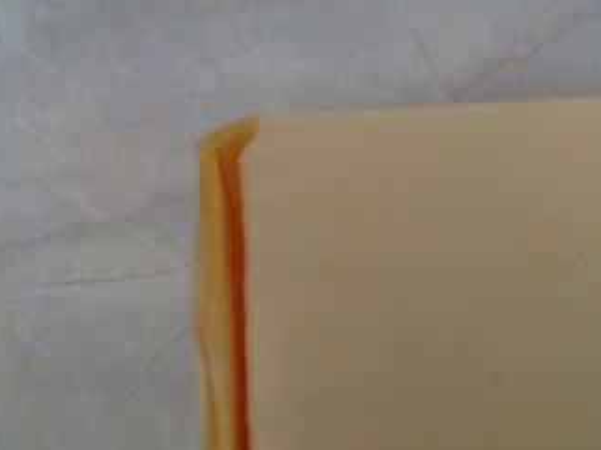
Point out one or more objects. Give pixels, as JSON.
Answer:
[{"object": "paper box", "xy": [549, 402]}]

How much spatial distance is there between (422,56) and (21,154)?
0.097m

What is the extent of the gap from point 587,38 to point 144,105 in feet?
0.349

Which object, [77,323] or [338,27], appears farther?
[338,27]

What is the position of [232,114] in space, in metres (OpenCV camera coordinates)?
(-0.016, -0.025, 0.171)

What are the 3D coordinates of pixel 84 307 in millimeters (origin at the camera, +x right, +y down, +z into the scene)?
(-44, 17, 149)

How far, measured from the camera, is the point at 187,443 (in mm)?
134

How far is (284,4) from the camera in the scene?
0.614ft

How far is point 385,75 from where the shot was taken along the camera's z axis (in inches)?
6.87

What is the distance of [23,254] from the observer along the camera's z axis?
155 mm

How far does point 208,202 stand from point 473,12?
0.083 meters

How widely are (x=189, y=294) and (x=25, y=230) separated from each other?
40 millimetres

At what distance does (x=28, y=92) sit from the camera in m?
0.177

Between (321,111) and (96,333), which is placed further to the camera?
(321,111)

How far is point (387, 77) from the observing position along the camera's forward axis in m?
0.174

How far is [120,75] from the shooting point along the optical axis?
0.585 feet

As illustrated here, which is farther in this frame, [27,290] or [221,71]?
[221,71]

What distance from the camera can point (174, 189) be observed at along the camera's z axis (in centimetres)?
16.2
